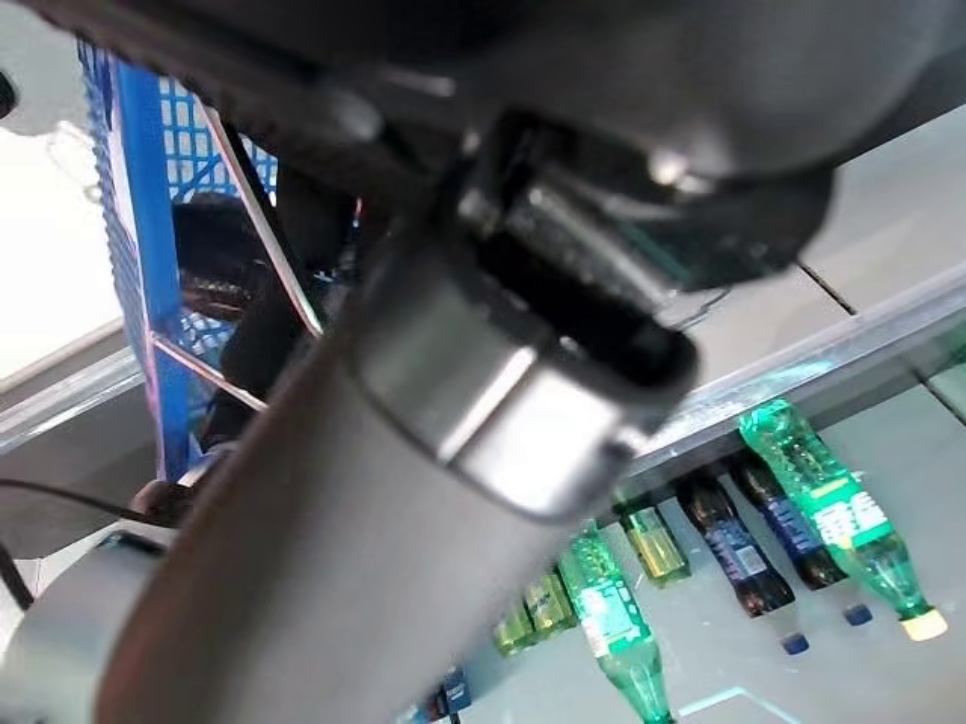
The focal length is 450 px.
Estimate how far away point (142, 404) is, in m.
0.696
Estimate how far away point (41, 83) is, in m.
0.451
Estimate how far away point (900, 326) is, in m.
0.421
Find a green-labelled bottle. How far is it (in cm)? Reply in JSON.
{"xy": [850, 521], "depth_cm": 39.3}
